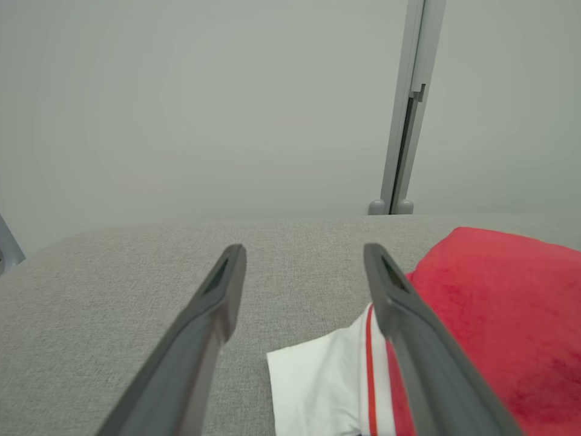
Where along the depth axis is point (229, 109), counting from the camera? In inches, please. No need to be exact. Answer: About 25 inches.
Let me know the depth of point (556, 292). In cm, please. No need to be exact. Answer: Roughly 16 centimetres from the viewpoint.
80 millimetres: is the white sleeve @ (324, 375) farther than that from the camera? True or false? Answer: True
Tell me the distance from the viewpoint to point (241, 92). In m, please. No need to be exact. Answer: It's about 0.62 metres away.
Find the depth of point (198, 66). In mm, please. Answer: I'd say 601 millimetres.
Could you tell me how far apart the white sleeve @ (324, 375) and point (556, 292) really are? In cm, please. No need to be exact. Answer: About 15 centimetres, straight-line.
